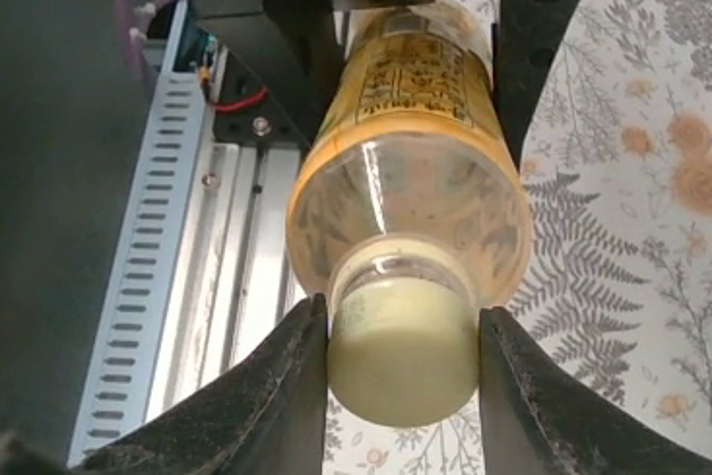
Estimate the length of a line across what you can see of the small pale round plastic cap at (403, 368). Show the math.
Physical size ≈ 3.0 cm
Edges: (403, 276), (403, 427)
Apparent size = 427 − 276 = 151 px
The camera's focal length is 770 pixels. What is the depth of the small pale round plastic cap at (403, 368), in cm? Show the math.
Depth = focal length × physical size ÷ apparent size = 770 × 3.0 ÷ 151 = 15.3 cm
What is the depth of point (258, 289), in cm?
48.7
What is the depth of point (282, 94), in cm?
24.4
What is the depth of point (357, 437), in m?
0.446
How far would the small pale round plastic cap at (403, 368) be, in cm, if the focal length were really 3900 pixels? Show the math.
Depth = focal length × physical size ÷ apparent size = 3900 × 3.0 ÷ 151 = 77.5 cm
